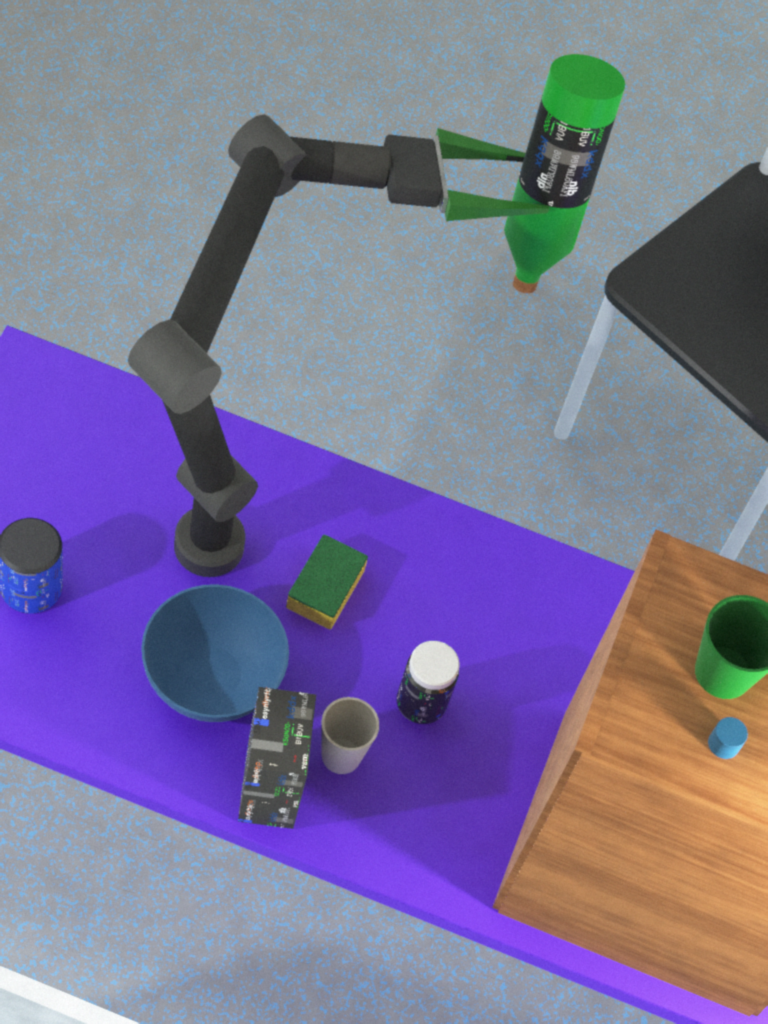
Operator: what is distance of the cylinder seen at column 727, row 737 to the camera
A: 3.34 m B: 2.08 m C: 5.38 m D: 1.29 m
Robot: B
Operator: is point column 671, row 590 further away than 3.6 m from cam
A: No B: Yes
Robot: A
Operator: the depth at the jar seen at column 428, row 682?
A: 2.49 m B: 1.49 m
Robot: A
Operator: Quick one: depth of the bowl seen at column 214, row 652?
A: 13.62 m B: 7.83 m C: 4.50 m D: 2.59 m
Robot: D
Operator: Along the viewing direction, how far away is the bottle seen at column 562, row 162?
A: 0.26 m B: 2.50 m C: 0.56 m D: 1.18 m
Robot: B
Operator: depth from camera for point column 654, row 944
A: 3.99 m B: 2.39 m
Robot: B
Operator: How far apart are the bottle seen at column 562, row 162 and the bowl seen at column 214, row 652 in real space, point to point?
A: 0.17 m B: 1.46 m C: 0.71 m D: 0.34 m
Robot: C
